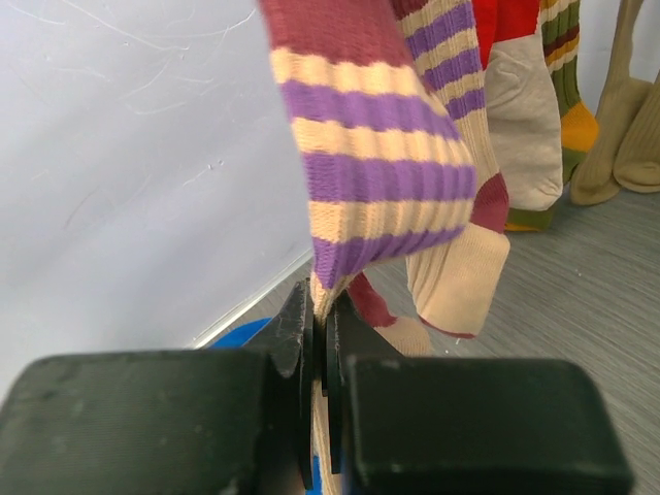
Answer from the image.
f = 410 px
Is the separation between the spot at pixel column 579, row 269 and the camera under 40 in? yes
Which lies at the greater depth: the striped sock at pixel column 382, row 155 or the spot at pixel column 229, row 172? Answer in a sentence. Of the striped sock at pixel column 382, row 155 and the spot at pixel column 229, row 172, the more distant from the viewpoint is the spot at pixel column 229, row 172.
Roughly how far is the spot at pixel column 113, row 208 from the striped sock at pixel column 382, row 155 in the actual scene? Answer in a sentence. The estimated distance from the striped sock at pixel column 382, row 155 to the spot at pixel column 113, row 208 is 18.3 in.
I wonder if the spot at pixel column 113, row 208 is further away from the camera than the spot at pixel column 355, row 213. yes
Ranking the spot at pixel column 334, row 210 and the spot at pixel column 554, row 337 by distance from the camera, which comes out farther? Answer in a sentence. As for the spot at pixel column 334, row 210 and the spot at pixel column 554, row 337, the farther away is the spot at pixel column 554, row 337.
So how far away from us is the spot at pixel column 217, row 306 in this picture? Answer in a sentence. The range from the camera to the spot at pixel column 217, row 306 is 24.8 in.
